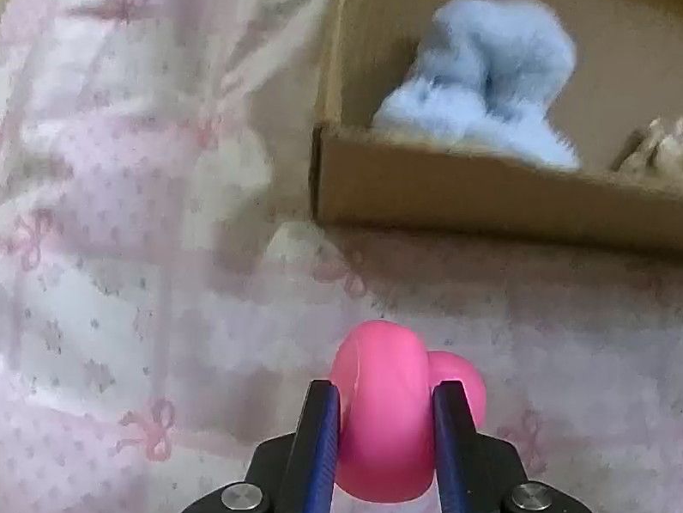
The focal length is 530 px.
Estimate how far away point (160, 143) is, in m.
0.200
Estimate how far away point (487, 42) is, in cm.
18.2
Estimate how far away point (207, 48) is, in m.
0.232
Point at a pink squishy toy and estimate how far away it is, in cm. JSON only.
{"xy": [381, 422], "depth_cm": 11.7}
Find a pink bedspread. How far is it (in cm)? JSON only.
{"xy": [92, 203], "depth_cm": 18.1}
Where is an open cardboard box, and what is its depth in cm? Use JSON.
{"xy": [561, 211], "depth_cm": 15.6}
